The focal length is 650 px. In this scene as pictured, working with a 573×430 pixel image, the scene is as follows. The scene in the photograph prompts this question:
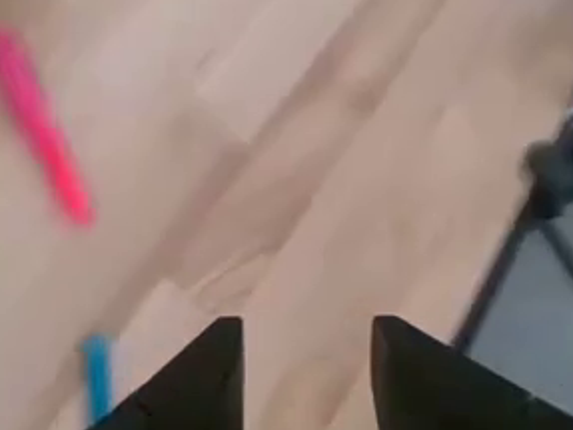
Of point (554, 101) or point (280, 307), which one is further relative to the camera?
point (554, 101)

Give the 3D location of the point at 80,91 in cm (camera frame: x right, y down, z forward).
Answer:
(-9.3, -5.6, 28.9)

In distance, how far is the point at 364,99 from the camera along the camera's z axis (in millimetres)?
395

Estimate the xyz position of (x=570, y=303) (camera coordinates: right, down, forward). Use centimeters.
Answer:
(87.6, 27.4, 203.4)

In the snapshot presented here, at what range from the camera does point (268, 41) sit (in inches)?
13.90

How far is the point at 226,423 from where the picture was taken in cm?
7.8

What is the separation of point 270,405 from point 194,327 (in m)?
0.066

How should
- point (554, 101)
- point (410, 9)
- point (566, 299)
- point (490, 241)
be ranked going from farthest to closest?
point (566, 299) → point (554, 101) → point (490, 241) → point (410, 9)

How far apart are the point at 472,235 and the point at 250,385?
0.203 m

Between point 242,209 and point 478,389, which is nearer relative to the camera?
point 478,389

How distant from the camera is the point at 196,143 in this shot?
32.4cm

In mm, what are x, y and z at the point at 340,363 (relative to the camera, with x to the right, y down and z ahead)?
(31, 87, 379)

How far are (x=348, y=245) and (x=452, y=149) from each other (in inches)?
4.48

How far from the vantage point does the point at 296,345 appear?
1.178 ft

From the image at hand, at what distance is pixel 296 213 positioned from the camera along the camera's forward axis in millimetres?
362

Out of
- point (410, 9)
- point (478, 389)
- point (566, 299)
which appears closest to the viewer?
point (478, 389)

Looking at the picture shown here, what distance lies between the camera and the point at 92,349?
0.941ft

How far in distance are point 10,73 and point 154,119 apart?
0.070 m

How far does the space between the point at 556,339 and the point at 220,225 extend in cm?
189.2

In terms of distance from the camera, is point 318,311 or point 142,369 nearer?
point 142,369

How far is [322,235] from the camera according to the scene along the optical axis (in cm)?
37.3

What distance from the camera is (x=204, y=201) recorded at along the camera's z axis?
1.072ft

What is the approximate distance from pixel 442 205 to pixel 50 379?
273mm
